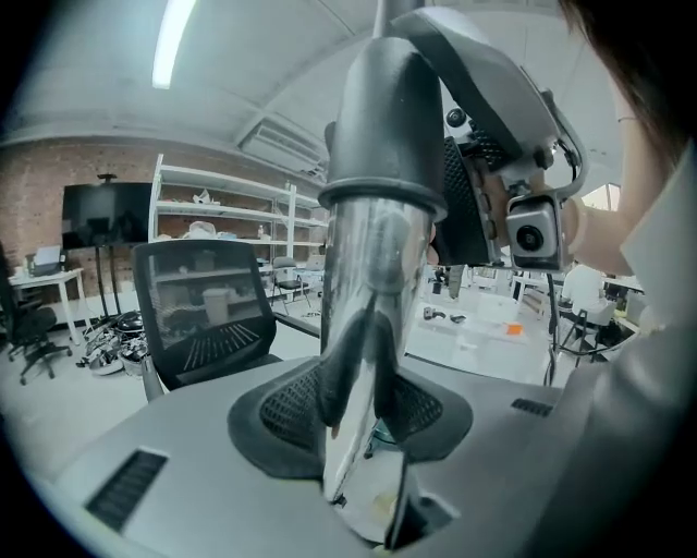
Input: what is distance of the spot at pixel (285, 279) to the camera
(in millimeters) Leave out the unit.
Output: 3072
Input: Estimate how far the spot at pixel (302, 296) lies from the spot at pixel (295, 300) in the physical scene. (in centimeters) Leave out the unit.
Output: 22.8
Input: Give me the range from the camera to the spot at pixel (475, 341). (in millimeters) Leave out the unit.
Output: 1433
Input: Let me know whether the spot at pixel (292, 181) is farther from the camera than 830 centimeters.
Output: no
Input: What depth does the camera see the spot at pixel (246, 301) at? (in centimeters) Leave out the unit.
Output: 63.4
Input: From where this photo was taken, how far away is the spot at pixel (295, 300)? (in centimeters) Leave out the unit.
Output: 300.2
